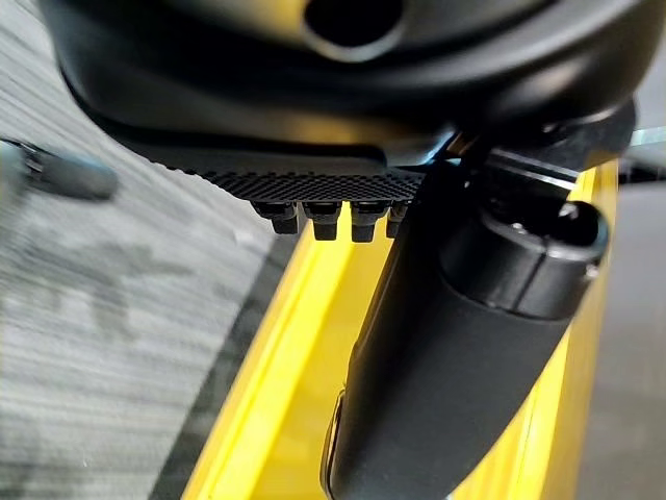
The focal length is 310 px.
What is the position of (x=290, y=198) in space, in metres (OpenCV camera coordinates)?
(-0.018, -0.019, 0.096)

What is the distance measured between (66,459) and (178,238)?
409 mm

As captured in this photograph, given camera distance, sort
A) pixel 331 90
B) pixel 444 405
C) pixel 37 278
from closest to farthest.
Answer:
pixel 331 90 → pixel 444 405 → pixel 37 278

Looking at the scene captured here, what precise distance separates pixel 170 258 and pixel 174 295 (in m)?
0.072

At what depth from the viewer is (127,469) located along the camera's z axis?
22.99 inches

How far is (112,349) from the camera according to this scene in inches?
21.73

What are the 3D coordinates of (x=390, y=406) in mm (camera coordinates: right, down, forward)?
(10, 34, 74)

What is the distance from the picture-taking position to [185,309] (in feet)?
2.090

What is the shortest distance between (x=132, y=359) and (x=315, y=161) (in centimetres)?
67.2

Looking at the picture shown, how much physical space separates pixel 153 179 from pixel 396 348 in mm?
647

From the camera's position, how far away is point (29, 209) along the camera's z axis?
1.514 feet

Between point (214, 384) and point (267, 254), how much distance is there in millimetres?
313

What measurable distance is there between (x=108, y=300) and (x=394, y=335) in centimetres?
63.9

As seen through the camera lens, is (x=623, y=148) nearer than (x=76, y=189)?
Yes

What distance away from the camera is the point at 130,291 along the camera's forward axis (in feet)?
1.850

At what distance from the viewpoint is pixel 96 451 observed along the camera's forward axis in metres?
0.545

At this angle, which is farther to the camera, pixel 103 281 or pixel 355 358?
pixel 103 281

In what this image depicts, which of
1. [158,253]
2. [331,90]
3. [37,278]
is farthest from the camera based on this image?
[158,253]

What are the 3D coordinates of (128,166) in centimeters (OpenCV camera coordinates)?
(-38.1, -16.3, 54.5)

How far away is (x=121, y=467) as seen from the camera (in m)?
0.575

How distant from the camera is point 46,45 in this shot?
452mm

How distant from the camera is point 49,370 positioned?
49.2 centimetres

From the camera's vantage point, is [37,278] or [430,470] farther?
[37,278]
